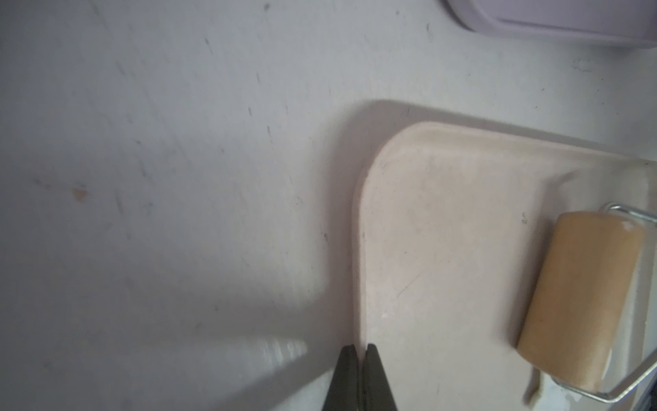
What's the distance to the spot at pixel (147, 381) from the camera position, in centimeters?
7.3
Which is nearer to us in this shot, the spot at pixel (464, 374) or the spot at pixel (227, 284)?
spot at pixel (227, 284)
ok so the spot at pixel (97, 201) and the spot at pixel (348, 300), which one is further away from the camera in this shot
spot at pixel (348, 300)
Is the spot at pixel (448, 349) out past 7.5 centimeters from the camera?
Yes.
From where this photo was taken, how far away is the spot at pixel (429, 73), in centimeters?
10.5
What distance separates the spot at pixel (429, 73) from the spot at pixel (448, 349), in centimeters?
13.6
